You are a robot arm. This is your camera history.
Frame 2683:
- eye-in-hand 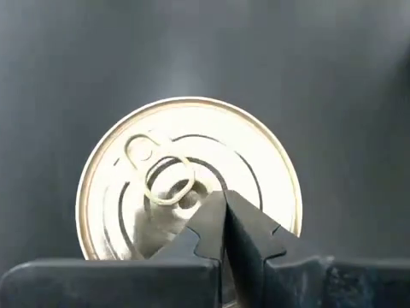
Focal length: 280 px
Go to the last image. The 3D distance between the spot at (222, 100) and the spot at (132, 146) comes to 6 cm.
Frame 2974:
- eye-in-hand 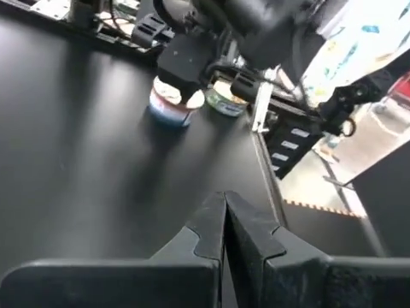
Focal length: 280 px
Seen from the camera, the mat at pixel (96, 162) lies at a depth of 33 cm.
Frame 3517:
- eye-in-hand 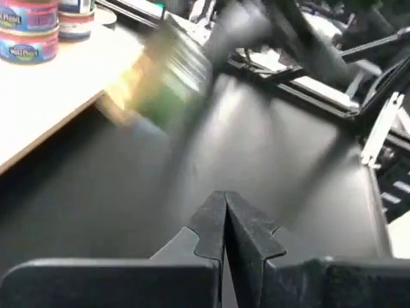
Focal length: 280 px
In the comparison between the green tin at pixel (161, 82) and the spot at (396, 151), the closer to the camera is the green tin at pixel (161, 82).
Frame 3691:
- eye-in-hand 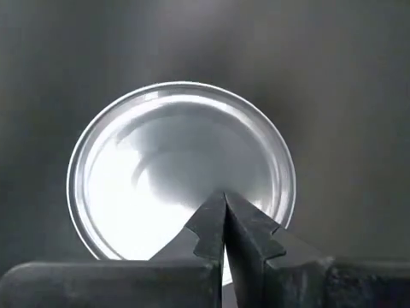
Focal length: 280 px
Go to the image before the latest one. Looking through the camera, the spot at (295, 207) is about 39 cm away.
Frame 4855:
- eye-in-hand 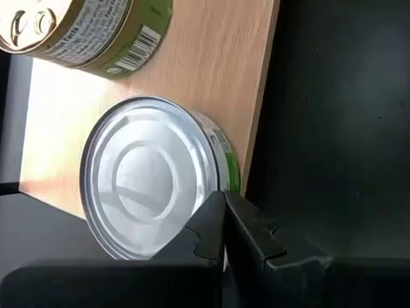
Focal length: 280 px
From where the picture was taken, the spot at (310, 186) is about 17 cm away.
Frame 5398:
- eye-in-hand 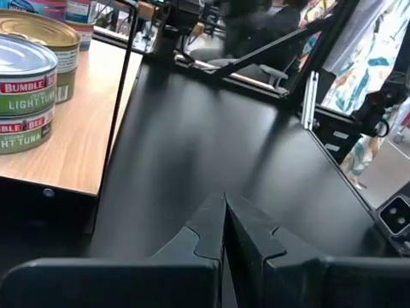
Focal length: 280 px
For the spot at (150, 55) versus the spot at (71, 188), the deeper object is the spot at (150, 55).
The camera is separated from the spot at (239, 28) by 49 cm.
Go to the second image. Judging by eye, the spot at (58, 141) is 33 cm from the camera.
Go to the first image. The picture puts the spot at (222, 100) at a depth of 16 cm.
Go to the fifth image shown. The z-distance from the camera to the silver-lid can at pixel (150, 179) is 14 cm.
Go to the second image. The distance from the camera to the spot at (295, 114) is 66 cm.
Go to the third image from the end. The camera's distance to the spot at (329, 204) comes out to 14 cm.
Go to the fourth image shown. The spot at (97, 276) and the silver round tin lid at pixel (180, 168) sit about 10 cm from each other.
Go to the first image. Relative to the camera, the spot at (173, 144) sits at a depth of 14 cm.
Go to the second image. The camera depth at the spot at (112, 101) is 42 cm.
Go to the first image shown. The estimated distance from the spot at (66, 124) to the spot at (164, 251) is 11 cm.
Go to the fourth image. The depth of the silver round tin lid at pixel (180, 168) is 14 cm.
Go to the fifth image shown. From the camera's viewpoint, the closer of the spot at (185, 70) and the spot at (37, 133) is the spot at (185, 70).
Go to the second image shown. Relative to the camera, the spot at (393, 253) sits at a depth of 179 cm.
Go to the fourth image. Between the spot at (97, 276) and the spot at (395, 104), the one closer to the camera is the spot at (97, 276).
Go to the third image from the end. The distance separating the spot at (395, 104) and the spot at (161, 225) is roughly 12 cm.
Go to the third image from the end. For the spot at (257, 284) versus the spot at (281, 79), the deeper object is the spot at (281, 79).
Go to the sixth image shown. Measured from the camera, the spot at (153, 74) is 59 cm away.
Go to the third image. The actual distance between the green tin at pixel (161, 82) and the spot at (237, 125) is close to 32 cm.
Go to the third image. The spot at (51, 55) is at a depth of 36 cm.
